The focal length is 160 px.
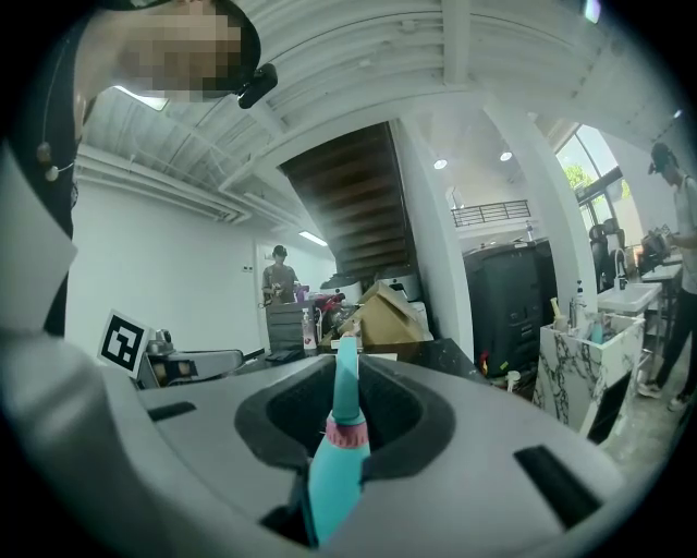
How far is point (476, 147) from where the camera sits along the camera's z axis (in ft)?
11.754

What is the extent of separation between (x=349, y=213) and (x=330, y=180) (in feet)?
1.681

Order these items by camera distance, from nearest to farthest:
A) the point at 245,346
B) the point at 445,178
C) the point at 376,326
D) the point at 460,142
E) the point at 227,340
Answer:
the point at 376,326, the point at 227,340, the point at 245,346, the point at 460,142, the point at 445,178

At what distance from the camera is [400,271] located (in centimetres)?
184.3

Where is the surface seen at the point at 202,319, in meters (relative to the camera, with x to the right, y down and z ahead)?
(-1.964, 0.574, 1.725)

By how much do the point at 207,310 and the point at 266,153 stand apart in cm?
208.0

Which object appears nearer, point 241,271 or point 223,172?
point 223,172

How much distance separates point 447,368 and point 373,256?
8.082 feet

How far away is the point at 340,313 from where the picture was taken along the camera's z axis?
1199 mm

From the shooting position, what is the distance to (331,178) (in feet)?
5.775

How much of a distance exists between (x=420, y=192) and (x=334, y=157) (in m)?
1.001

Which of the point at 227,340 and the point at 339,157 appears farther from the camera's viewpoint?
the point at 227,340

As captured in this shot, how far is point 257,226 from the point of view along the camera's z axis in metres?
2.731

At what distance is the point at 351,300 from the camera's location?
1.888 meters

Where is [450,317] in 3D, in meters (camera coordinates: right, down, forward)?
(0.761, 0.308, 1.108)

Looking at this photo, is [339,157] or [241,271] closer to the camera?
[339,157]

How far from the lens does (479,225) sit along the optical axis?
477.8 centimetres

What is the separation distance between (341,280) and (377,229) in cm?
106.0

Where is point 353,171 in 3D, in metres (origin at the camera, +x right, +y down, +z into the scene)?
(0.047, -1.194, 1.680)

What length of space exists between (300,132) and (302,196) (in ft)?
2.824

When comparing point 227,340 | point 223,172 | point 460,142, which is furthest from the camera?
point 460,142

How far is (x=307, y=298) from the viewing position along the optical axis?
1.438m

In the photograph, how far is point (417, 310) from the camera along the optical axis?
4.531 feet
